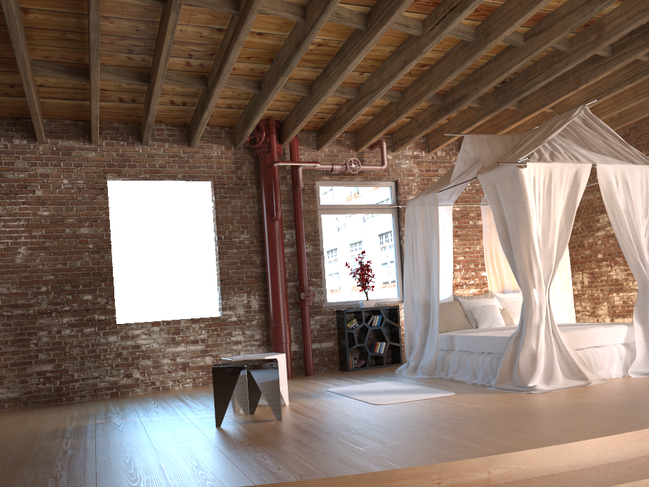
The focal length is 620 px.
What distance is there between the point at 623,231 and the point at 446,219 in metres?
2.37

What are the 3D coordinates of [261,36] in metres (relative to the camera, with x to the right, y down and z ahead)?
(-0.60, -1.95, 6.10)

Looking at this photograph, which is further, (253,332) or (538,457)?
(253,332)

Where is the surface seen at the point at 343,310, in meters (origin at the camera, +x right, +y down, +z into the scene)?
(0.26, 0.92, 8.41)

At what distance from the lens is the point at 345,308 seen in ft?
28.6

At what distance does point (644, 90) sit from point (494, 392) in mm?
4696

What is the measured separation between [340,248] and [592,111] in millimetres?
3989

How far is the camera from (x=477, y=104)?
8.08 metres

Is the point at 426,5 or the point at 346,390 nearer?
the point at 426,5

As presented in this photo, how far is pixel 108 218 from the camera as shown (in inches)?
307

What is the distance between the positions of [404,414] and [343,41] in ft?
12.1

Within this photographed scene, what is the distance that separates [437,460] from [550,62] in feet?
16.8

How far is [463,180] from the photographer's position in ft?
25.1

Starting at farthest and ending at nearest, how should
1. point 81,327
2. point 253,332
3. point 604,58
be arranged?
point 253,332 > point 81,327 > point 604,58

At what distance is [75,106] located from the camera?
739 cm

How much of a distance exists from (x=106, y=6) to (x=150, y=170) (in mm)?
2859

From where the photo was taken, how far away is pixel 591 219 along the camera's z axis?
9.53 meters

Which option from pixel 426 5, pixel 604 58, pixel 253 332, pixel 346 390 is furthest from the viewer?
pixel 253 332

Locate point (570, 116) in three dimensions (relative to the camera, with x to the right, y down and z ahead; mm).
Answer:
(2381, -1225, 6047)

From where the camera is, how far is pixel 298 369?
8.38m

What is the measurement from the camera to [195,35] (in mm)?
5997

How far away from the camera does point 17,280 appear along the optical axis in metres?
7.38

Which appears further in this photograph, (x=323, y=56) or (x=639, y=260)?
(x=323, y=56)
